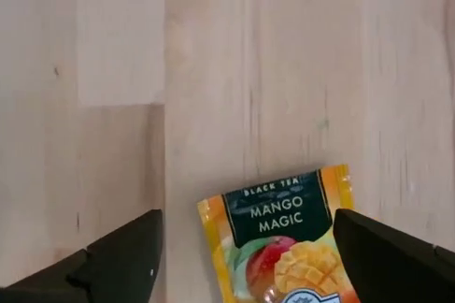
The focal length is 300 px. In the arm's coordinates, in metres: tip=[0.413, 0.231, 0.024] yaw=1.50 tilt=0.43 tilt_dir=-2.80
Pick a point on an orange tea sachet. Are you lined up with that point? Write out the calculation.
Orange tea sachet: at (291, 266)
Where the gripper would land: (262, 213)
Error right in the image ~ 0.013 m
Error up in the image ~ -0.023 m
Image right, in the arm's axes = (cos(yaw), sin(yaw)) = (cos(1.50), sin(1.50)) = (0.071, 0.997)
Image up, in the arm's axes = (-sin(yaw), cos(yaw)) = (-0.997, 0.071)
Move = error right * image right + error up * image up = 0.013 * (0.071, 0.997) + (-0.023) * (-0.997, 0.071) = (0.024, 0.011) m
Goal = tip + move = (0.413, 0.231) + (0.024, 0.011) = (0.437, 0.242) m
Distance to move = sqrt(0.024**2 + 0.011**2) = 0.026 m
Lined up (within 0.02 m)? 0.026 >= 0.02, so no
